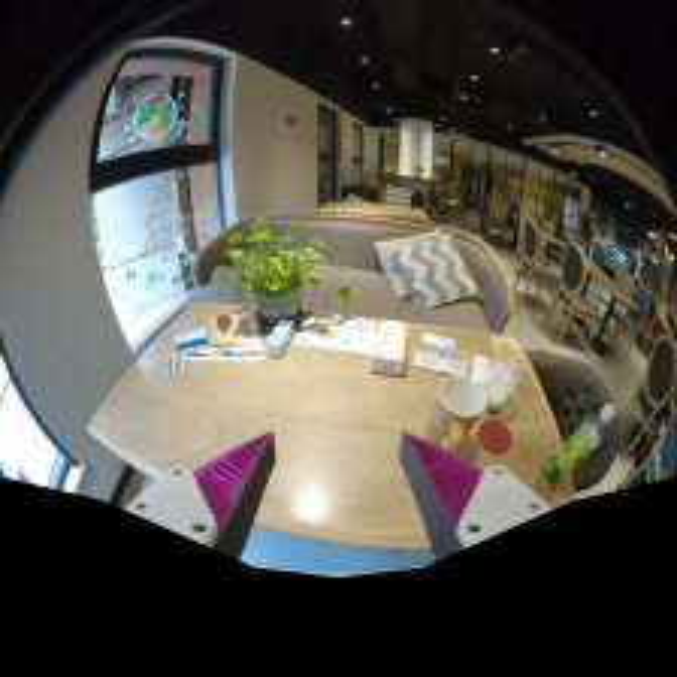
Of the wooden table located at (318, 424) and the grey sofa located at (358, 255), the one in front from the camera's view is the wooden table.
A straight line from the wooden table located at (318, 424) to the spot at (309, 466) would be 0.09 meters long.
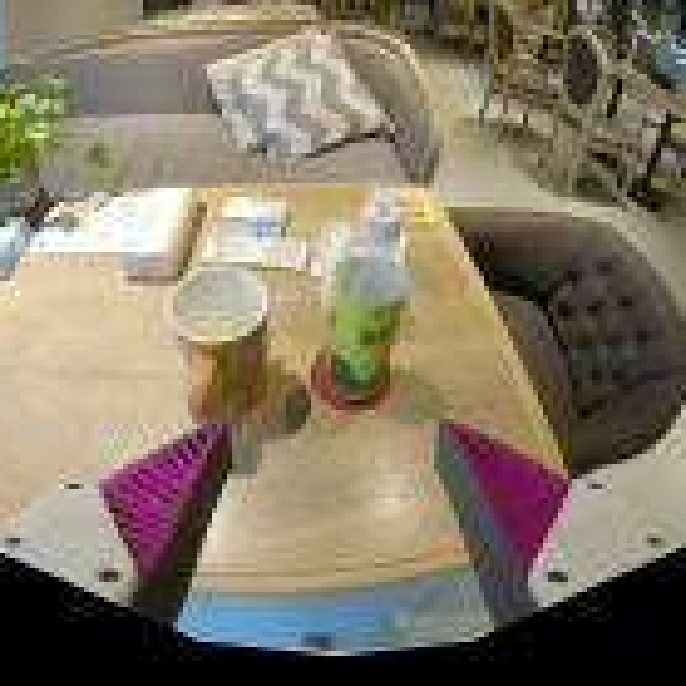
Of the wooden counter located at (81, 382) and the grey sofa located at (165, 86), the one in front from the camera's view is the wooden counter.
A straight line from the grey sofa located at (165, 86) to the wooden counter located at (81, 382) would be 1.32 meters long.
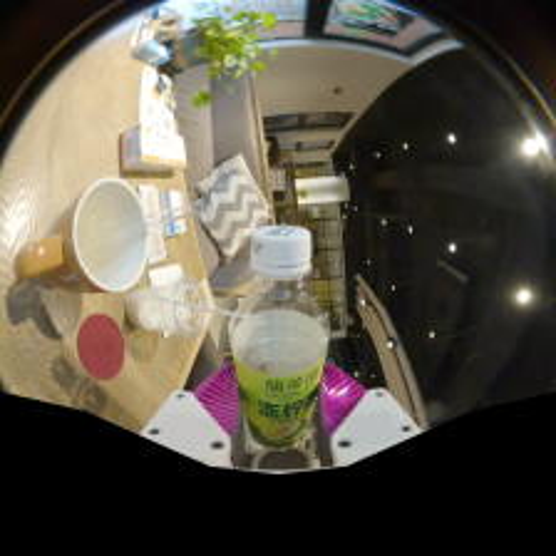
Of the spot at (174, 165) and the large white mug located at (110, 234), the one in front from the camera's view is the large white mug located at (110, 234).
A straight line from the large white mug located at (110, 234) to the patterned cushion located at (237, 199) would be 1.04 meters long.
